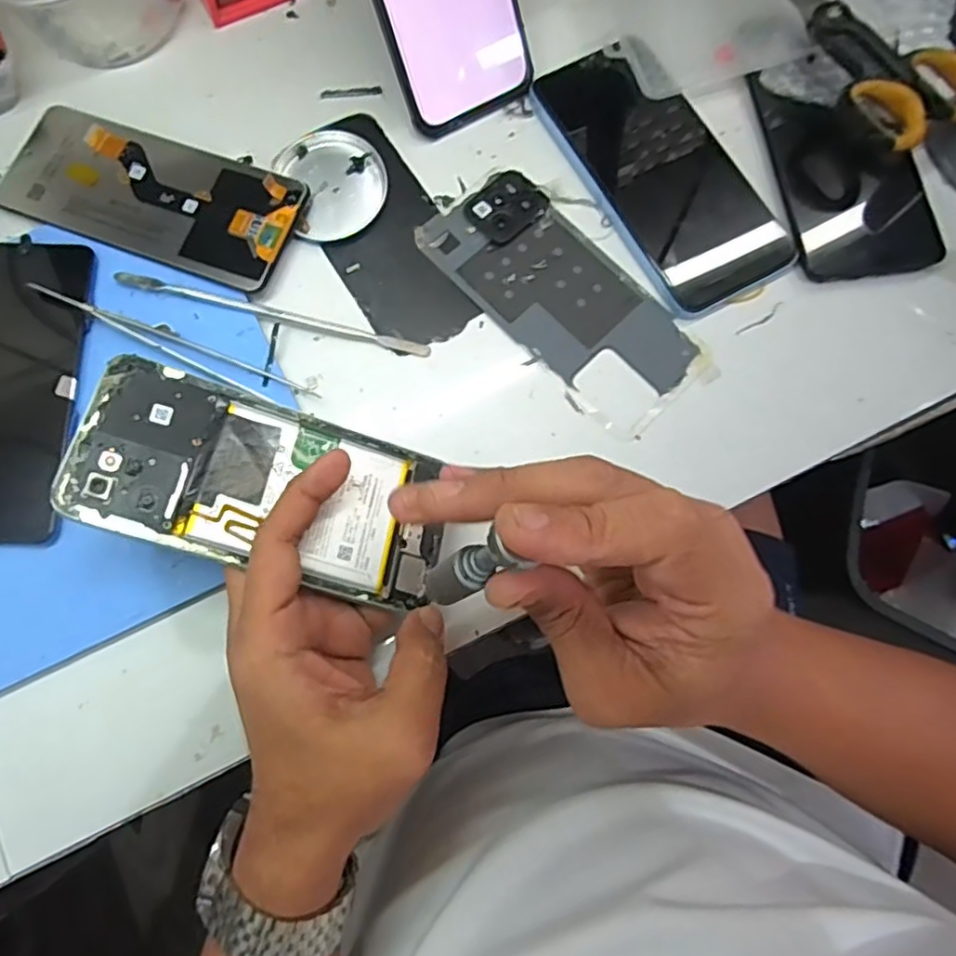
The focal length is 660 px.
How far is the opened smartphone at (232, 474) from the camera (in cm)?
28.6
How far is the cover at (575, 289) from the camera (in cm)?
35.8
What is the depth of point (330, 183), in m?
0.36
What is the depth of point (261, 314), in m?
0.34
